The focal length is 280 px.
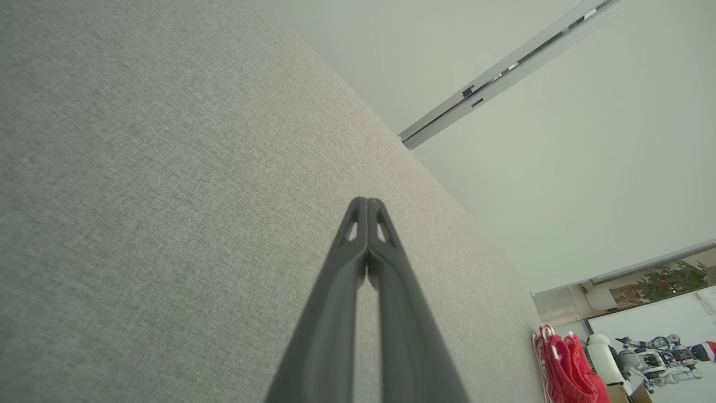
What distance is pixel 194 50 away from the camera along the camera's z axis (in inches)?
9.26

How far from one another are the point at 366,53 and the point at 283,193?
64.3cm

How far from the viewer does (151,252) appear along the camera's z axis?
15.1 cm

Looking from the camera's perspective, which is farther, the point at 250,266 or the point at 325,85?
the point at 325,85

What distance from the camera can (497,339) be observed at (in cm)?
40.0

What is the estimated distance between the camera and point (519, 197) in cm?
98.7

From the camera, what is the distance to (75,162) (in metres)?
0.141

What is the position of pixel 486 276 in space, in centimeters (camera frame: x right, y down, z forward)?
(22.6, 15.0, 47.6)

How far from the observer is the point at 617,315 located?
3.174 metres

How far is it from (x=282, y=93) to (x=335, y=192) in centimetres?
12.4

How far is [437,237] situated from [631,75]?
75.9 centimetres

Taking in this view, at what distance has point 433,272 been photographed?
34.4cm

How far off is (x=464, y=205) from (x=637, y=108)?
0.572 metres

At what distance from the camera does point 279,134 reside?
26.1cm

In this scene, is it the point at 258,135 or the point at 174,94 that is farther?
the point at 258,135

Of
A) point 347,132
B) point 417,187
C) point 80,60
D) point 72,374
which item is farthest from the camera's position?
point 417,187

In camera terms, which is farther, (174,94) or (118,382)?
(174,94)

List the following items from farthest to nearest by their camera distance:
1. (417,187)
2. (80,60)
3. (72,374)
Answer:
(417,187) > (80,60) > (72,374)

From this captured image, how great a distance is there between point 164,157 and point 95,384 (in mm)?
128

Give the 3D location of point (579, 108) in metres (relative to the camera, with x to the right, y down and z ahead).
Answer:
(0.630, -0.238, 0.757)

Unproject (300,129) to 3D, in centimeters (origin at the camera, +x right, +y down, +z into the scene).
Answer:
(-6.1, -6.6, 28.7)

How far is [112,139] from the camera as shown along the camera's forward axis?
6.25 inches

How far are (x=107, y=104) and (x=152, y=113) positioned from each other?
0.025m
